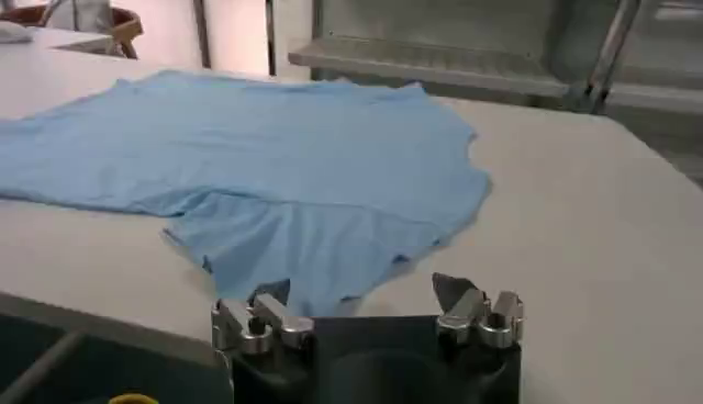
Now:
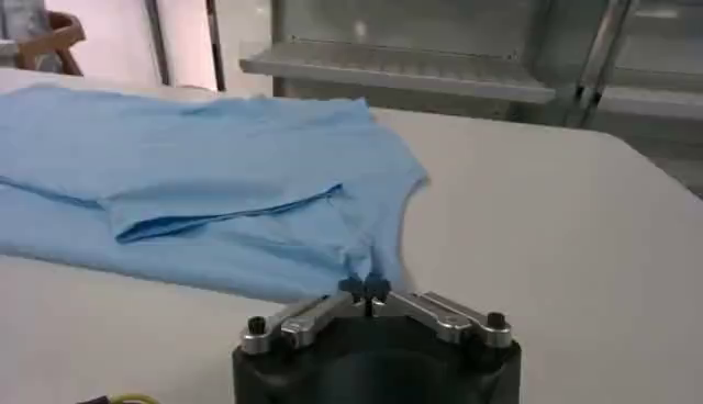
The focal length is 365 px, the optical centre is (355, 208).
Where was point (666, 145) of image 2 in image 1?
[672, 139]
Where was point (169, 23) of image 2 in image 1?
[214, 19]
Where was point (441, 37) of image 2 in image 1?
[465, 36]
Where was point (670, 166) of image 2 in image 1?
[676, 159]
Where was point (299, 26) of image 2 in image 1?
[336, 24]
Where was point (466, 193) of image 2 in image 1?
[496, 150]
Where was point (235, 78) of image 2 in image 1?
[284, 70]
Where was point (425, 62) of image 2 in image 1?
[452, 58]
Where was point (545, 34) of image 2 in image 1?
[562, 35]
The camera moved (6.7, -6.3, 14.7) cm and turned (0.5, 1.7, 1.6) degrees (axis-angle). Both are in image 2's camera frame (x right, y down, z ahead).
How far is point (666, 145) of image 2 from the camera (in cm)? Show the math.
In image 1: (672, 139)
Lens distortion: small
Without the rotation = (672, 139) rotated by (-0.5, -1.7, -1.6) degrees = (651, 136)
Parallax in x = 651 - 666 = -15 px
Pixels from centre = 651 - 355 = 296 px
Depth = (focal length * move right - pixels from centre * move ahead) / parallax = (365 * 6.7 - 296 * 14.7) / (-15) = (2445.5 - 4351.2) / (-15) = -1905.7 / (-15) = 127.0 cm
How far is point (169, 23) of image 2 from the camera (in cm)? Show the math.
In image 1: (214, 19)
Lens distortion: small
Without the rotation = (214, 19) rotated by (-0.5, -1.7, -1.6) degrees = (197, 25)
Parallax in x = 197 - 169 = 28 px
Pixels from centre = 197 - 355 = -158 px
Depth = (focal length * move right - pixels from centre * move ahead) / parallax = (365 * 6.7 - (-158) * 14.7) / 28 = (2445.5 - (-2322.6)) / 28 = 4768.1 / 28 = 170.3 cm
